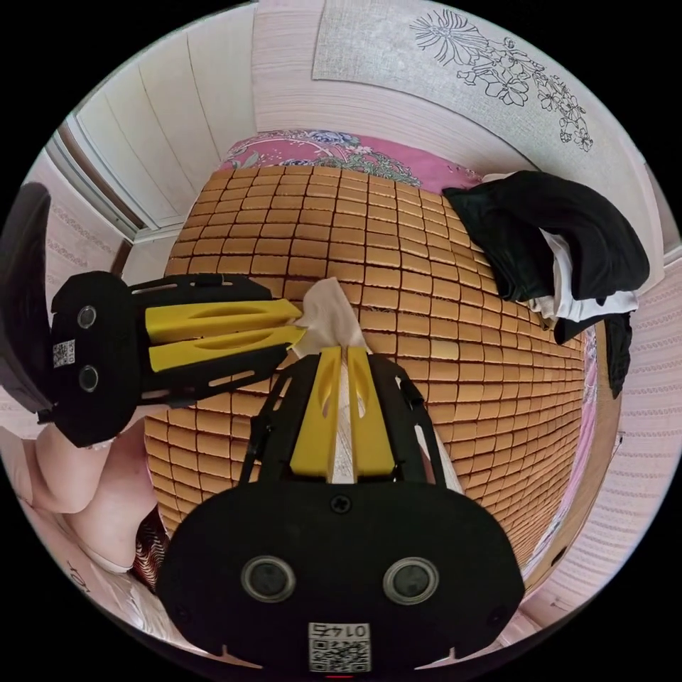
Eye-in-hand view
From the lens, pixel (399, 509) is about 42 millimeters away.
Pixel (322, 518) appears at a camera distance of 41 millimeters.
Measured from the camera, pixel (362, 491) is 47 millimeters away.
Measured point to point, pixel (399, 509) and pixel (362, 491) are 12 millimeters apart.
